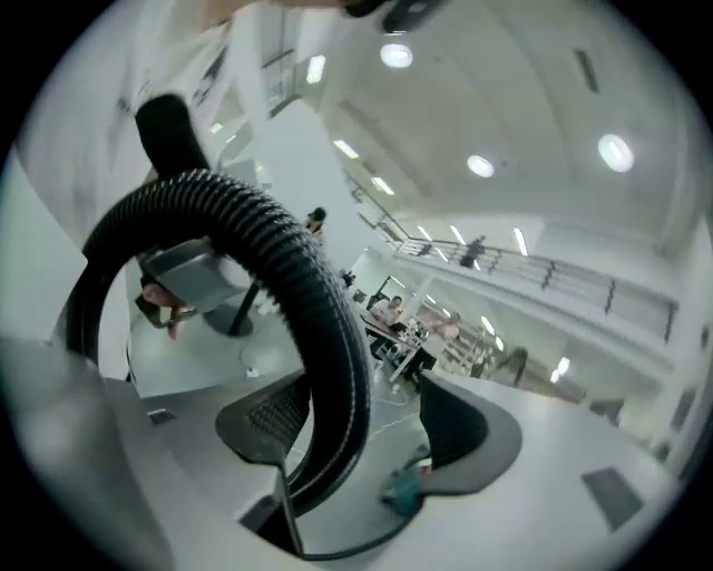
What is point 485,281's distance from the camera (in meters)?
3.152

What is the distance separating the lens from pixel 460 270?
12.483 ft

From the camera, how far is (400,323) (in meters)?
2.665
